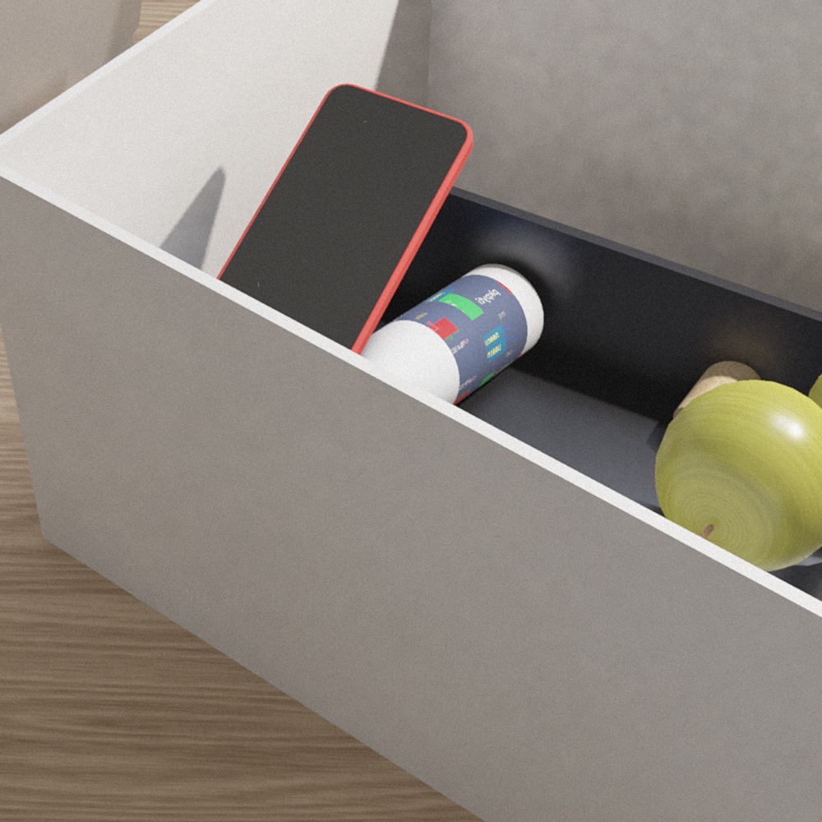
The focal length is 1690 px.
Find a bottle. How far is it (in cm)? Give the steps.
Pixel: (461, 333)
Opposite edges: (430, 297), (485, 381)
Apparent size = sqrt((485 - 430)**2 + (381 - 297)**2) = 100 px
True size ~ 4.5 cm
Depth = focal length * true size / apparent size = 1690 * 4.5 / 100 = 76.0 cm
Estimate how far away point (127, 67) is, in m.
0.667
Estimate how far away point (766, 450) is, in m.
0.579
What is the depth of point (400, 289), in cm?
82.3
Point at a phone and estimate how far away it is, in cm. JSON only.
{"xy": [348, 212], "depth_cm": 69.3}
